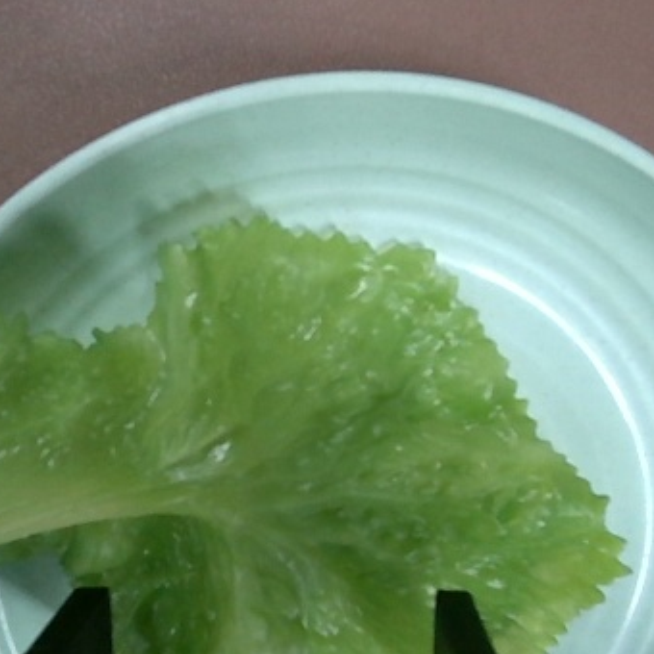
Where is the lettuce located at (252, 474) left-right relative to the gripper fingers, and how far? Reply in plain English. -> Measured sideways from the fingers, the position of the lettuce located at (252, 474) is 1 mm left.
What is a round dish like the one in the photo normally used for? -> It is normally used for holding or serving food.
What's the distance to the lettuce located at (252, 474) from the camera position? Reply in plain English. -> The distance between the lens and the lettuce located at (252, 474) is 133 mm.
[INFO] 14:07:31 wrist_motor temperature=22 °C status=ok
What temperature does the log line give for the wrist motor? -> The log gives the wrist motor temperature as 22 °C.
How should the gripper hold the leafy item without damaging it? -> Gently, by the thick stem.
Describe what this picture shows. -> A green, frilly-edged lettuce leaf lies in a pale green round dish on a brownish surface, with two dark gripper tips at the bottom edge.
